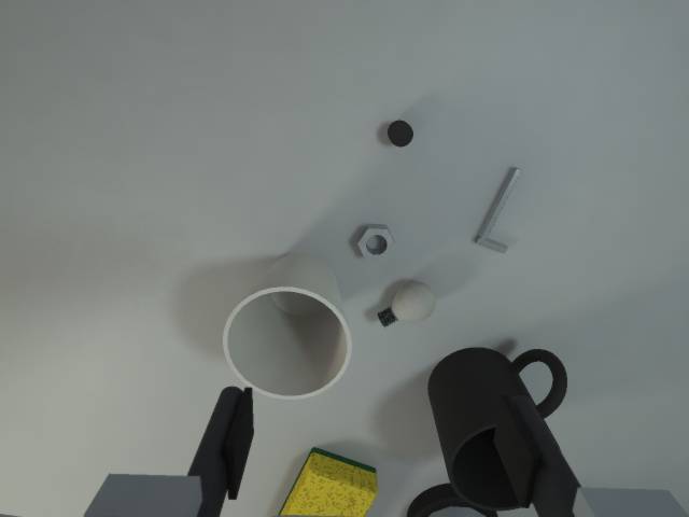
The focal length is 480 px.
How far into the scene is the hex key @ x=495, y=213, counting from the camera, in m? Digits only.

0.369

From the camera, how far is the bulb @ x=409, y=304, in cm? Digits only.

37.1

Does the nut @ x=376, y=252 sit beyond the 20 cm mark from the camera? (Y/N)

Y

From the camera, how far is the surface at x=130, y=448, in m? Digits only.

0.461

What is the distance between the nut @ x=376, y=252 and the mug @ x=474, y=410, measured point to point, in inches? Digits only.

5.4

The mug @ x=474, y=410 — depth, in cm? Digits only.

34.7

